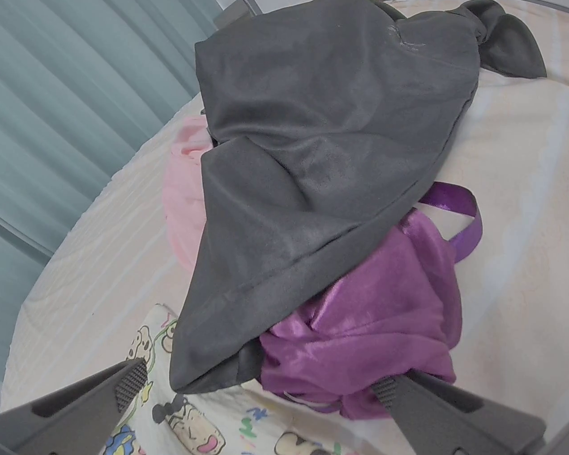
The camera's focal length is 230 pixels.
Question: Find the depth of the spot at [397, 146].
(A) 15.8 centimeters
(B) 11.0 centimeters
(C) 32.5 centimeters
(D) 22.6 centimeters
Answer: (B)

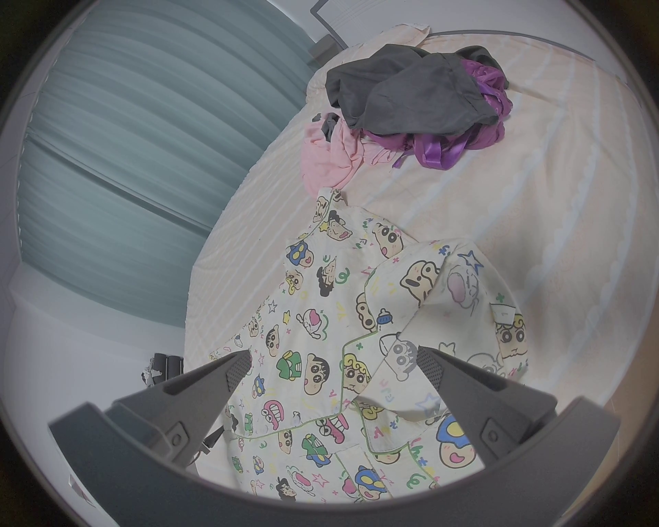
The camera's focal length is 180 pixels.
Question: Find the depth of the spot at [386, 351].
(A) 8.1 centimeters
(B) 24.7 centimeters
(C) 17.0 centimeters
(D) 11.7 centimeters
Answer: (C)

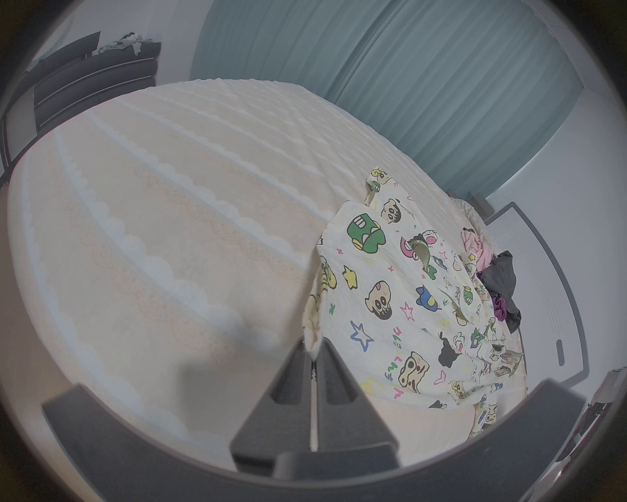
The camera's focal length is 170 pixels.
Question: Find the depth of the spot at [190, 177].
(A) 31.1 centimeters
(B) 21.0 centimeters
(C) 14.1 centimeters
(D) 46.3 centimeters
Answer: (C)

